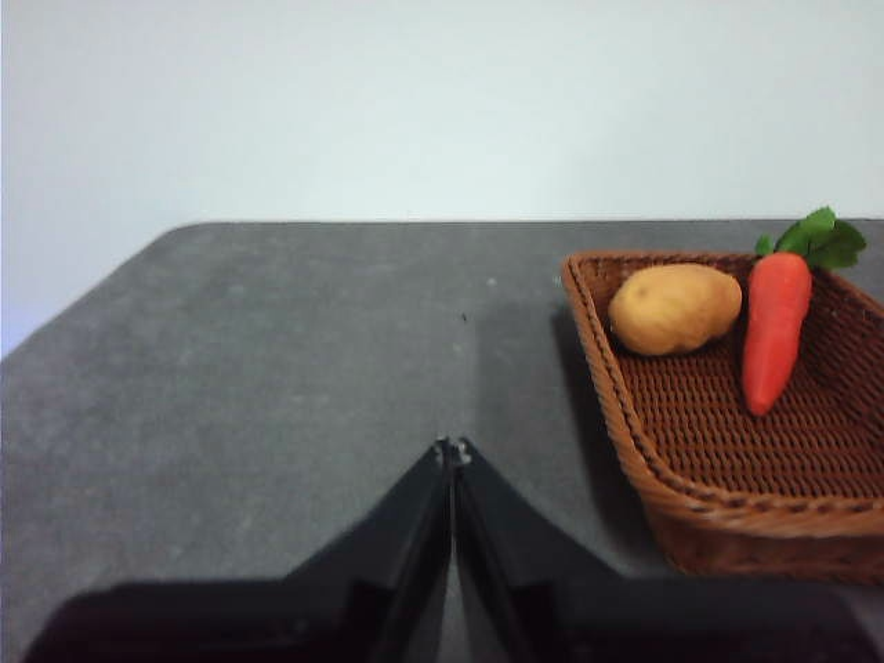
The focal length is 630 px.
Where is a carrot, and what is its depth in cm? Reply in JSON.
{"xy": [821, 241], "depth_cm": 44.3}
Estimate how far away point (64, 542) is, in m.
0.294
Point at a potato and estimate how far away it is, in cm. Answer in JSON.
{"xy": [667, 310], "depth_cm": 40.7}
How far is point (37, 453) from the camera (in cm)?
35.3
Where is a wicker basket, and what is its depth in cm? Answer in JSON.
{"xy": [750, 503], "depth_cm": 22.2}
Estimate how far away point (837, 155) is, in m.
0.753
